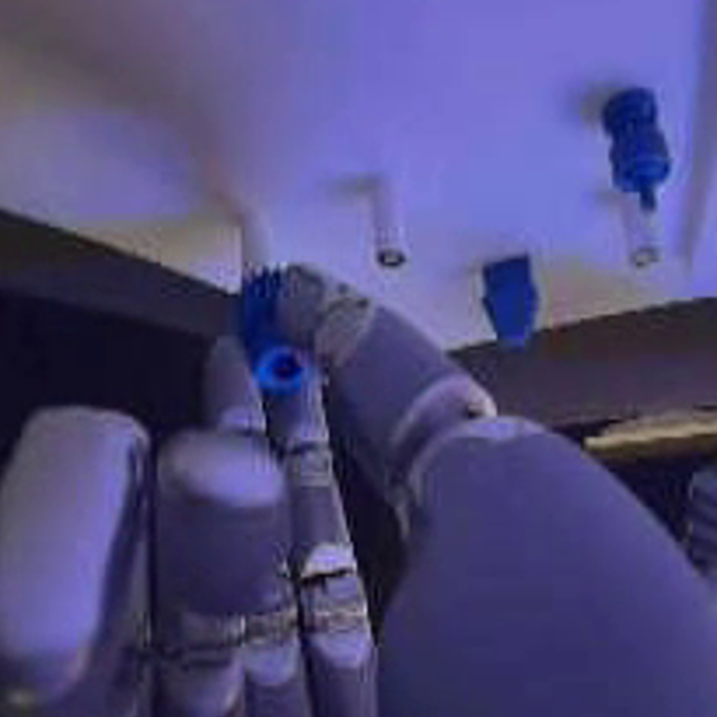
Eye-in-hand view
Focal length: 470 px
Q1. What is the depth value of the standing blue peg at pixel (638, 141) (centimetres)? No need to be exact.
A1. About 10 centimetres from the camera.

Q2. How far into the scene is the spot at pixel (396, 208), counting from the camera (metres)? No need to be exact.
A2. I'd estimate 0.13 metres.

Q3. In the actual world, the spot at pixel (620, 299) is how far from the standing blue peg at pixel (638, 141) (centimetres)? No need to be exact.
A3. 12 centimetres or so.

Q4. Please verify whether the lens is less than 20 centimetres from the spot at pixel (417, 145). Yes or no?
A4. yes

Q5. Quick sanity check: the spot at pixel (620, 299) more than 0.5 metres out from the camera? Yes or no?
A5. no

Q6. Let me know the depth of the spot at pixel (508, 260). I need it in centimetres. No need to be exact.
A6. It's roughly 17 centimetres from the lens.

